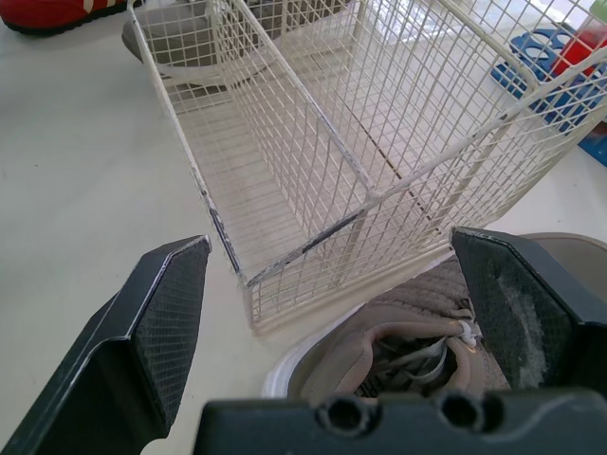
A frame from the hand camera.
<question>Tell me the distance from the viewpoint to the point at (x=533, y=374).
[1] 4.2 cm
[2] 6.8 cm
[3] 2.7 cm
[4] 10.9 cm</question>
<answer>[2]</answer>
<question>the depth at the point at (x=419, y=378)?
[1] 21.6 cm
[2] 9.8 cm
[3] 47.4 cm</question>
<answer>[1]</answer>
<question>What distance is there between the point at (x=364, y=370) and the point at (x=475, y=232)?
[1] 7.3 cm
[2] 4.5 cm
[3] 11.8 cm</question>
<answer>[3]</answer>
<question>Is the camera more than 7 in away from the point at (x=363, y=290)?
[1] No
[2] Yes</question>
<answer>[2]</answer>
